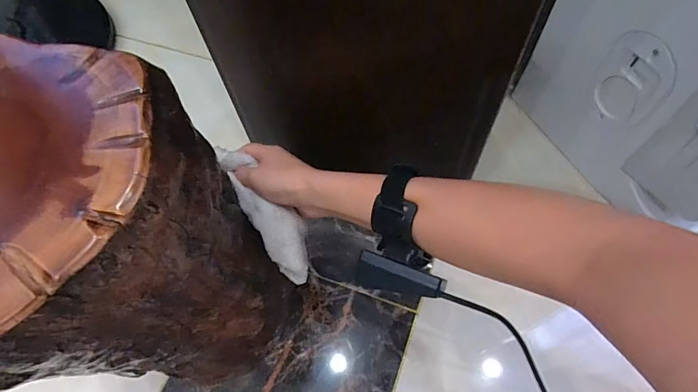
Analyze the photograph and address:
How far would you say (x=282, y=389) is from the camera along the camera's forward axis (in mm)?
524

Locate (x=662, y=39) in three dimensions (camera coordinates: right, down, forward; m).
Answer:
(0.346, -0.173, 0.454)

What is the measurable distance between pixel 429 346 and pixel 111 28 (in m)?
0.87

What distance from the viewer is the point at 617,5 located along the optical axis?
0.48 metres

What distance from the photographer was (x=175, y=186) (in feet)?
0.82

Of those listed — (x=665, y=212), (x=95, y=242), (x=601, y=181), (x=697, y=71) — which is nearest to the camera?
(x=95, y=242)

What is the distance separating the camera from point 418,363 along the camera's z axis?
0.53 m

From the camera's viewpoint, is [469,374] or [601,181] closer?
[469,374]

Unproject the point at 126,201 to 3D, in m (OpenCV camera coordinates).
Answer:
(-0.109, 0.003, 0.201)

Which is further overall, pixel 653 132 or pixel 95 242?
pixel 653 132

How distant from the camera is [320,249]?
61.3 cm

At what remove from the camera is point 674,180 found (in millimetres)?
522

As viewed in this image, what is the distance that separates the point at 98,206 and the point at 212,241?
12.8 cm

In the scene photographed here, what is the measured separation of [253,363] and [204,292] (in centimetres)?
24.8

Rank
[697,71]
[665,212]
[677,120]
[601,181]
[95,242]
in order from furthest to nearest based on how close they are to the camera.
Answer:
1. [601,181]
2. [665,212]
3. [677,120]
4. [697,71]
5. [95,242]

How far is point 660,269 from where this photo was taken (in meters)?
0.19

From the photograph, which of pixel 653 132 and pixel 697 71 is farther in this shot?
pixel 653 132

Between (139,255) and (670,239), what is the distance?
10.89 inches

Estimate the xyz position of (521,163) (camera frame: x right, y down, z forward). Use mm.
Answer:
(281, -52, 672)

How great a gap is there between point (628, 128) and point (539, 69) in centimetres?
15.5

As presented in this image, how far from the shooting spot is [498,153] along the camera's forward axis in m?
0.69

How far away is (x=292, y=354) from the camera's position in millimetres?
542

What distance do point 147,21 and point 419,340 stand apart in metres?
0.83
